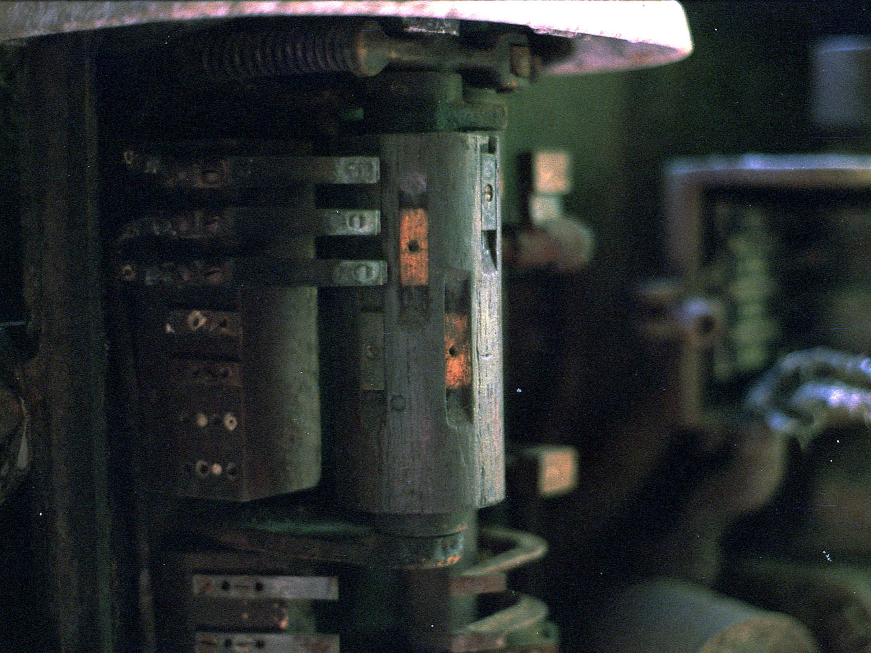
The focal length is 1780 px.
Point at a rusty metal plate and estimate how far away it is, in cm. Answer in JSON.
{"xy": [249, 171], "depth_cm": 87.2}
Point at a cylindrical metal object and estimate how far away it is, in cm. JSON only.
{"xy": [430, 340], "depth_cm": 88.2}
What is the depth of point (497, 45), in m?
0.92
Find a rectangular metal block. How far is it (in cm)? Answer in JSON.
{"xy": [267, 587], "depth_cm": 92.0}
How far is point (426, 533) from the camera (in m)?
0.90
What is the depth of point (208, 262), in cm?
87.0
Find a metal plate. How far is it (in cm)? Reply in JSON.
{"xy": [258, 272], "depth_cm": 87.2}
